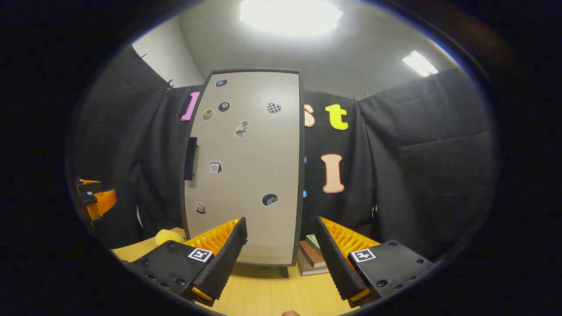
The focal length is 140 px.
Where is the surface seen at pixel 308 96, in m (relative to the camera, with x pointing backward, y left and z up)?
(-1.028, -0.221, 0.611)

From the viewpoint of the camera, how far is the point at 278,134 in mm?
401

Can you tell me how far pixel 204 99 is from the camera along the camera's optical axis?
41.4 cm

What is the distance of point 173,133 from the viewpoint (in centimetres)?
74.5

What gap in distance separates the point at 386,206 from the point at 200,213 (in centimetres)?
98.5

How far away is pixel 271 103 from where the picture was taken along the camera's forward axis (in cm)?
41.4

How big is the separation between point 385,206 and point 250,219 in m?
0.826

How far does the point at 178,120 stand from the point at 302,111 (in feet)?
2.963

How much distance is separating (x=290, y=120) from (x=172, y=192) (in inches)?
35.56

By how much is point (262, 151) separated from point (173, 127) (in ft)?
2.730

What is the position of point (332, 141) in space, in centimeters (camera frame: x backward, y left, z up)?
(-96.0, -37.0, 16.0)

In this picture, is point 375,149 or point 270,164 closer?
point 270,164

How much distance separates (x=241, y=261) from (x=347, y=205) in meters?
0.767

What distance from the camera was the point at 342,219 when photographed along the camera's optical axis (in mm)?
823

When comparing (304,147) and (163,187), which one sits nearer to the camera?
(304,147)

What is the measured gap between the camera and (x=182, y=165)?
1.154ft

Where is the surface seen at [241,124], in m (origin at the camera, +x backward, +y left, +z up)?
(-0.404, 0.125, 0.128)

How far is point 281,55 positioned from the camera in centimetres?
155.5

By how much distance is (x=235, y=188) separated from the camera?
37.9 cm

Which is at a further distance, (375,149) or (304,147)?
(375,149)

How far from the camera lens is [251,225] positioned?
365 mm
